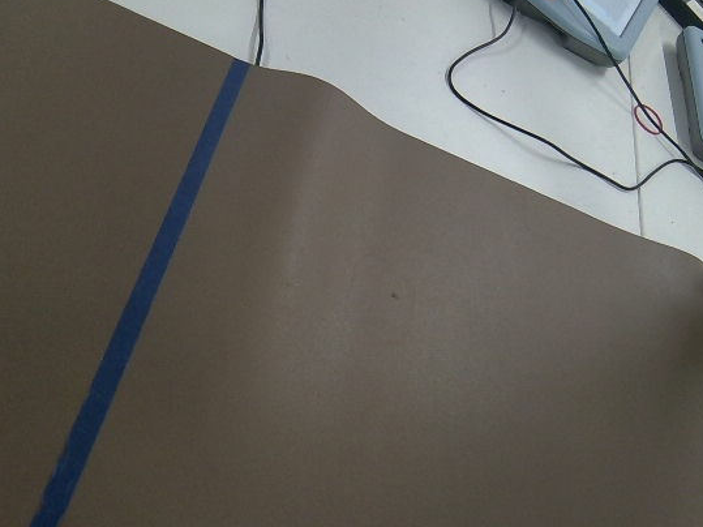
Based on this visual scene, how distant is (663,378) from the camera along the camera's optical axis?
0.378 metres

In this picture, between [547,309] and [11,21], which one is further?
[547,309]

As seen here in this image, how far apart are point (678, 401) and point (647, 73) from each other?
0.515 metres

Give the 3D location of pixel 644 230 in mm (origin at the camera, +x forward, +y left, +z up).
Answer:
(607, -296, 34)

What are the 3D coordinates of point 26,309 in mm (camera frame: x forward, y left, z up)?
(258, 137, -20)

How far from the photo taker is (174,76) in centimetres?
34.2

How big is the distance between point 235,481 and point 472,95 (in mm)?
462

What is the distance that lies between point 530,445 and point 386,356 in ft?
0.302

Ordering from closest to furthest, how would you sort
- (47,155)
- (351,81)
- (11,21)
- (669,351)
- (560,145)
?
(47,155) < (11,21) < (669,351) < (351,81) < (560,145)

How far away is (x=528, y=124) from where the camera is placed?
61.3cm

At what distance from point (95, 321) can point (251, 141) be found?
13.2cm

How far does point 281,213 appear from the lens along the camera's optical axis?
0.328m

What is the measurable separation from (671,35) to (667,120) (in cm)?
17.9

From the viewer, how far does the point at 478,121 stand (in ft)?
1.923

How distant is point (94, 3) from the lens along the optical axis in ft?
1.131

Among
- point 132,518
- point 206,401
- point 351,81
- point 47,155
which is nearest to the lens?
point 132,518

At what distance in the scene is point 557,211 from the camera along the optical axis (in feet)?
1.348

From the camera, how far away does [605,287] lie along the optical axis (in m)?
0.396

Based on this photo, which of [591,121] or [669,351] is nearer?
[669,351]

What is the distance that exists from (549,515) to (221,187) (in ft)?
0.789

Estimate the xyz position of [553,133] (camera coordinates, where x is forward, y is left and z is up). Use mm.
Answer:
(621, -207, 133)

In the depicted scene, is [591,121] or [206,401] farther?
[591,121]

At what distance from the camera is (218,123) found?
339mm
